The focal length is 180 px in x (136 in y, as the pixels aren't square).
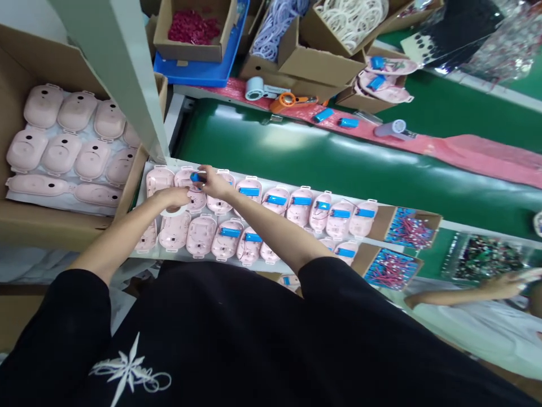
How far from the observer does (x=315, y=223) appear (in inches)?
31.63

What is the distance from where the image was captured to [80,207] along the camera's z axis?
425 millimetres

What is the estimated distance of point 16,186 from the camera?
12.27 inches

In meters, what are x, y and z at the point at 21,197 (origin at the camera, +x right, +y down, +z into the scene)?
(-0.818, -0.032, 0.329)

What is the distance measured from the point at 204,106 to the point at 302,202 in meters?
0.60

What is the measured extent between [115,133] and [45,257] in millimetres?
960

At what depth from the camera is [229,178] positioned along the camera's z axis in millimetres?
597

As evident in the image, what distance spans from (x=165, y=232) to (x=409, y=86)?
1.26 metres

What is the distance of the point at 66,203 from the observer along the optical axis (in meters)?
0.40

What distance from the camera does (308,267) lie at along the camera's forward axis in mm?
363

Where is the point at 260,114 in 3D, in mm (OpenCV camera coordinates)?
(-43, -439, 709)

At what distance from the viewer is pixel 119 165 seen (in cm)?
48.7

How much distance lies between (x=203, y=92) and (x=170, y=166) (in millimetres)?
356

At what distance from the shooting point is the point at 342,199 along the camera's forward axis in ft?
2.75

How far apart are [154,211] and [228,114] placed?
68.9cm

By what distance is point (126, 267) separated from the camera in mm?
808

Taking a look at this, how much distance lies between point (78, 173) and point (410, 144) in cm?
128.8

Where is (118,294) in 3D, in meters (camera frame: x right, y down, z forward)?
(-0.837, 0.705, 0.772)
